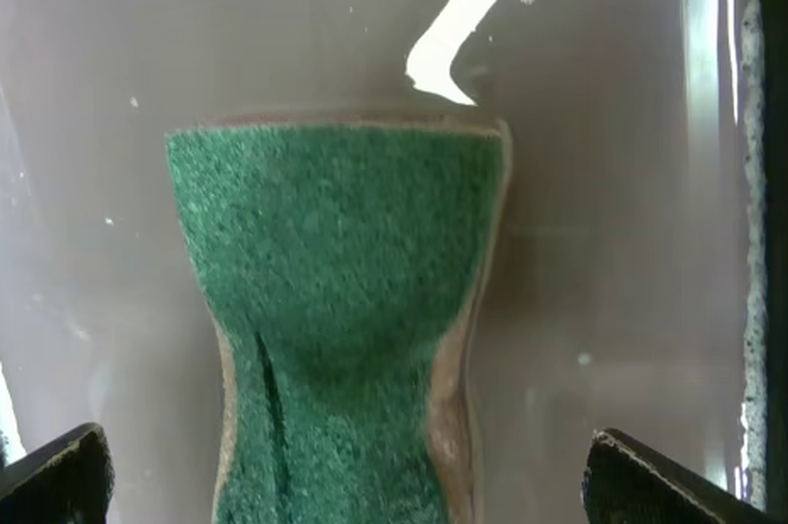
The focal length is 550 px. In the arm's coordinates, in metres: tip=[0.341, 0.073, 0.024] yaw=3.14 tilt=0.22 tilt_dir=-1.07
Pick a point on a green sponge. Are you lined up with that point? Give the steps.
Green sponge: at (337, 291)
Going straight down, the gripper lands at: (344, 455)
Gap right in the image ≈ -0.001 m
Gap up in the image ≈ 0.030 m
Image right, in the arm's axes = (cos(yaw), sin(yaw)) = (cos(3.14), sin(3.14)) = (-1.000, 0.002)
Image up, in the arm's axes = (-sin(yaw), cos(yaw)) = (-0.002, -1.000)
Move = gap right × image right + gap up × image up = -0.001 × (-1.000, 0.002) + 0.030 × (-0.002, -1.000) = (0.001, -0.030) m
New position = tip + move = (0.341, 0.073) + (0.001, -0.030) = (0.342, 0.043) m
Length of the move = √(0.001² + (-0.030)²) = 0.030 m
Lined up (within 0.02 m)? 0.030 ≥ 0.02, so no
